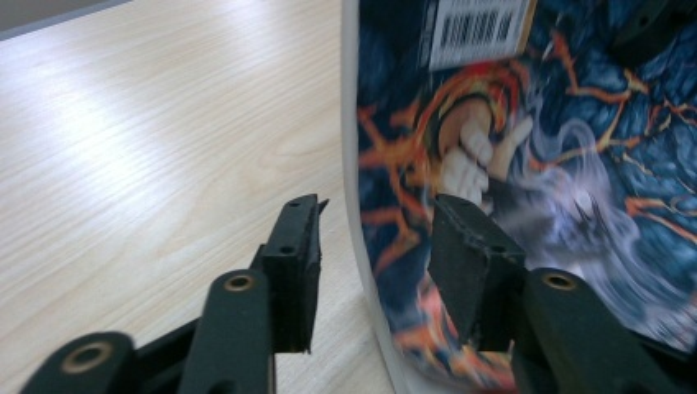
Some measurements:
| depth separation the point at x=267, y=51 to the point at x=97, y=18 (cm) | 6.2 |
| deeper object, the point at x=367, y=335 vs the point at x=459, y=320 | point at x=367, y=335 |
| the point at x=459, y=320 to the point at x=367, y=335 straight line (cm) | 6.9 |
| the point at x=68, y=40 depth value (cm) | 33.7 |
| d(the point at x=18, y=74, the point at x=267, y=51) (cm) | 20.7 |
